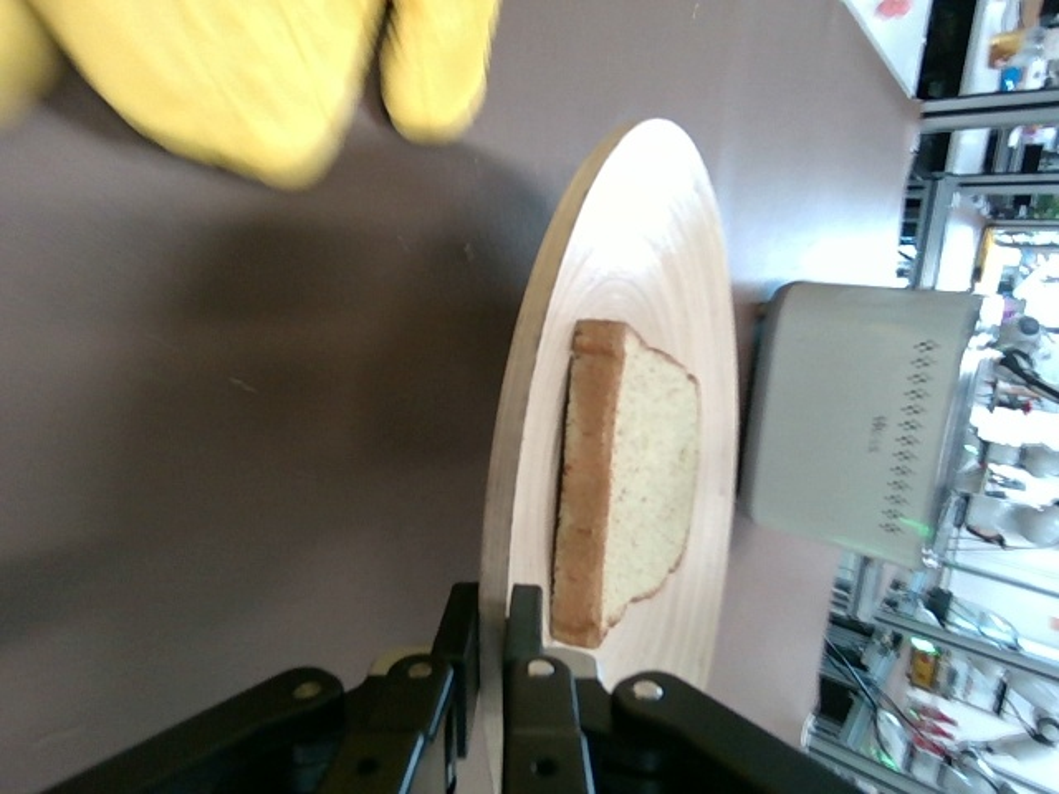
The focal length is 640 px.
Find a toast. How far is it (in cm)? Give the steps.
Pixel: (639, 480)
Edge pixels: (616, 625), (638, 336)
Apparent span = sqrt((638 - 616)**2 + (625 - 336)**2) = 290 px
Actual span ~ 10.9 cm
Distance = focal length * actual span / apparent span = 640 * 10.9 / 290 = 24.1 cm
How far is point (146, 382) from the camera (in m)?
0.19
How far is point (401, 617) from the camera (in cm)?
29.2
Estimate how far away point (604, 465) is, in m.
0.22
